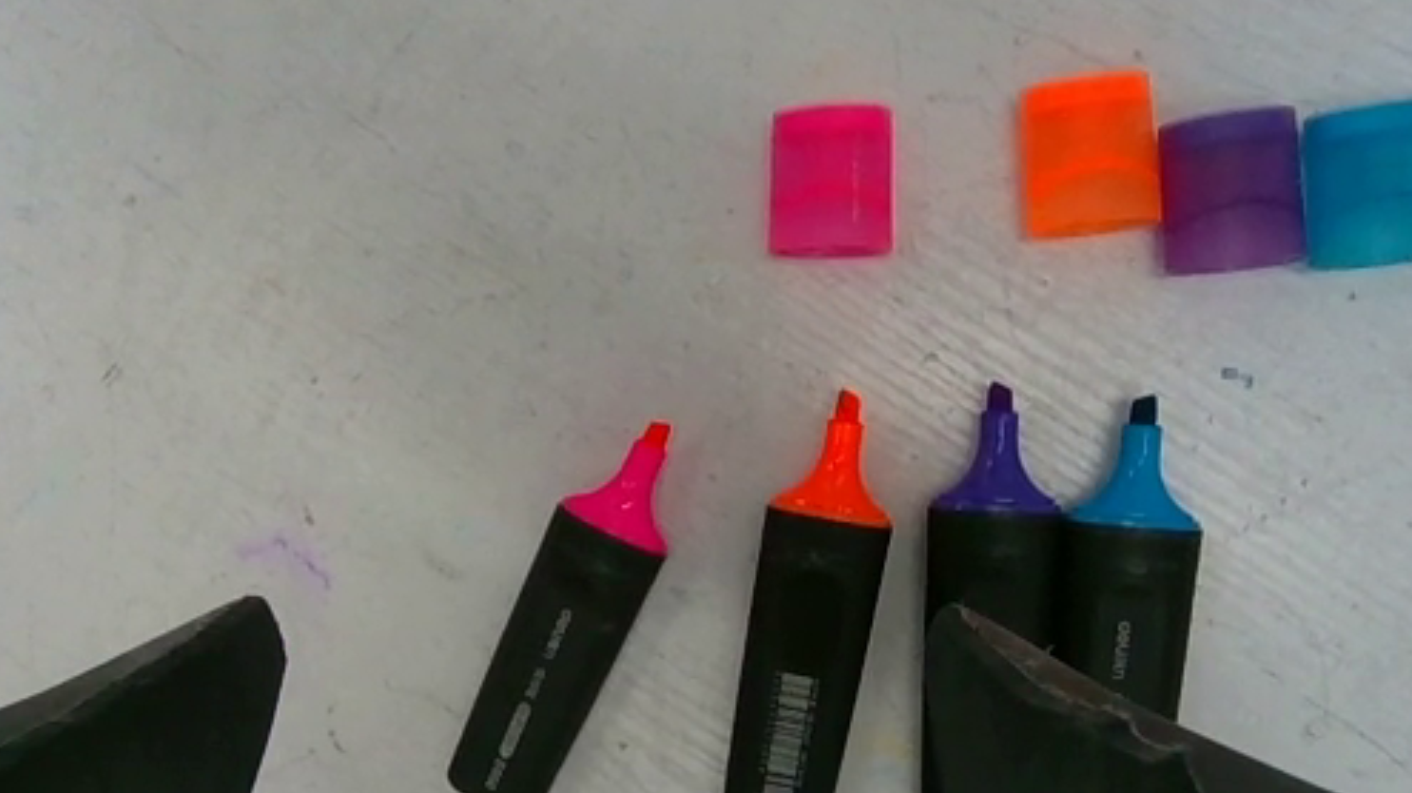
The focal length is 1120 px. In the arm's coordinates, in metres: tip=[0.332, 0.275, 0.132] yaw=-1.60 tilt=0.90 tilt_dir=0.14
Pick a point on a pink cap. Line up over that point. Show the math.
Pink cap: at (831, 149)
Where the gripper would land: (719, 580)
Error right in the image ≈ 0.025 m
Error up in the image ≈ 0.093 m
Image right, in the arm's axes = (cos(yaw), sin(yaw)) = (cos(-1.60), sin(-1.60)) = (-0.029, -1.000)
Image up, in the arm's axes = (-sin(yaw), cos(yaw)) = (1.000, -0.029)
Move = error right · image right + error up · image up = 0.025 · (-0.029, -1.000) + 0.093 · (1.000, -0.029) = (0.092, -0.028) m
New position = tip + move = (0.332, 0.275) + (0.092, -0.028) = (0.424, 0.247) m
Length of the move = √(0.092² + (-0.028)²) = 0.096 m
Lined up before moving (within 0.02 m)? 0.096 ≥ 0.02, so no
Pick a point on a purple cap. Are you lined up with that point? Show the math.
Purple cap: at (1230, 178)
Where the gripper would land: (719, 580)
Error right in the image ≈ 0.105 m
Error up in the image ≈ 0.083 m
Image right, in the arm's axes = (cos(yaw), sin(yaw)) = (cos(-1.60), sin(-1.60)) = (-0.029, -1.000)
Image up, in the arm's axes = (-sin(yaw), cos(yaw)) = (1.000, -0.029)
Move = error right · image right + error up · image up = 0.105 · (-0.029, -1.000) + 0.083 · (1.000, -0.029) = (0.080, -0.107) m
New position = tip + move = (0.332, 0.275) + (0.080, -0.107) = (0.412, 0.168) m
Length of the move = √(0.080² + (-0.107)²) = 0.134 m
Lined up (within 0.02 m)? 0.134 ≥ 0.02, so no
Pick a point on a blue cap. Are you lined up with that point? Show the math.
Blue cap: at (1382, 158)
Where the gripper would land: (719, 580)
Error right in the image ≈ 0.133 m
Error up in the image ≈ 0.087 m
Image right, in the arm's axes = (cos(yaw), sin(yaw)) = (cos(-1.60), sin(-1.60)) = (-0.029, -1.000)
Image up, in the arm's axes = (-sin(yaw), cos(yaw)) = (1.000, -0.029)
Move = error right · image right + error up · image up = 0.133 · (-0.029, -1.000) + 0.087 · (1.000, -0.029) = (0.083, -0.136) m
New position = tip + move = (0.332, 0.275) + (0.083, -0.136) = (0.415, 0.139) m
Length of the move = √(0.083² + (-0.136)²) = 0.159 m
Lined up (within 0.02 m)? 0.159 ≥ 0.02, so no
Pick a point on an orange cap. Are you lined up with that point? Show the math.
Orange cap: at (1085, 129)
Where the gripper would land: (719, 580)
Error right in the image ≈ 0.077 m
Error up in the image ≈ 0.094 m
Image right, in the arm's axes = (cos(yaw), sin(yaw)) = (cos(-1.60), sin(-1.60)) = (-0.029, -1.000)
Image up, in the arm's axes = (-sin(yaw), cos(yaw)) = (1.000, -0.029)
Move = error right · image right + error up · image up = 0.077 · (-0.029, -1.000) + 0.094 · (1.000, -0.029) = (0.092, -0.080) m
New position = tip + move = (0.332, 0.275) + (0.092, -0.080) = (0.424, 0.195) m
Length of the move = √(0.092² + (-0.080)²) = 0.122 m
Lined up (within 0.02 m)? 0.122 ≥ 0.02, so no
